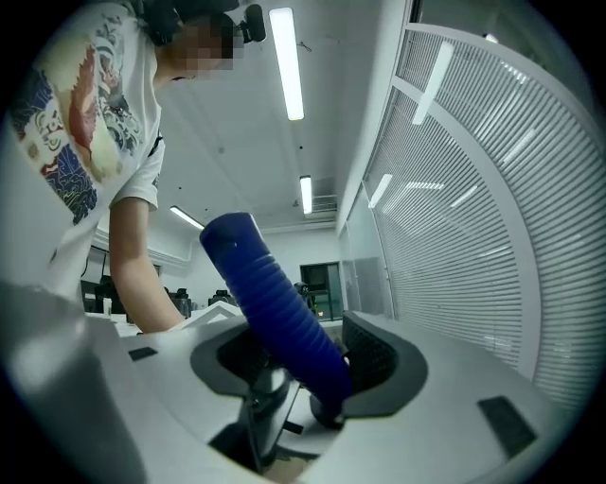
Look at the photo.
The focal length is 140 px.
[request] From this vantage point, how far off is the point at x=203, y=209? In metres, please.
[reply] 3.701
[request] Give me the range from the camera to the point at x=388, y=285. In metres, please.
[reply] 1.392
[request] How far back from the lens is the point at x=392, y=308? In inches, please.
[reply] 50.8
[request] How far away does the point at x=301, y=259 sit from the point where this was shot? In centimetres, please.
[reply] 425.6
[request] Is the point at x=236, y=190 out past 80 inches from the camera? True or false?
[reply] true
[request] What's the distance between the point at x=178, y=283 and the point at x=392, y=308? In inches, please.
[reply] 228.0
